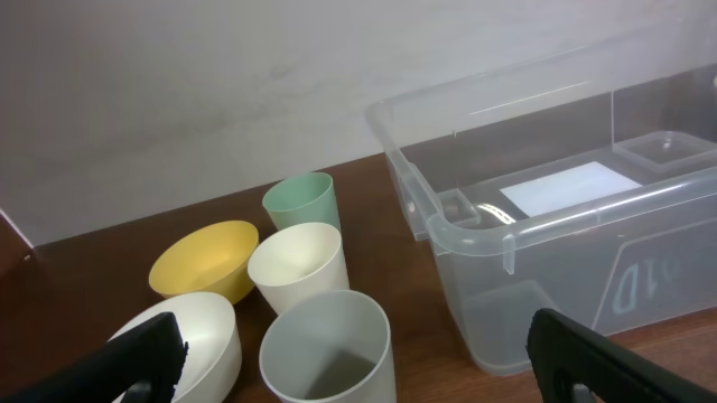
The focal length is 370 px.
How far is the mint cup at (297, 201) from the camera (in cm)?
39.0
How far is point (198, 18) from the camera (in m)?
0.505
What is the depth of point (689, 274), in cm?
22.7
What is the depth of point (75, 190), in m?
0.598
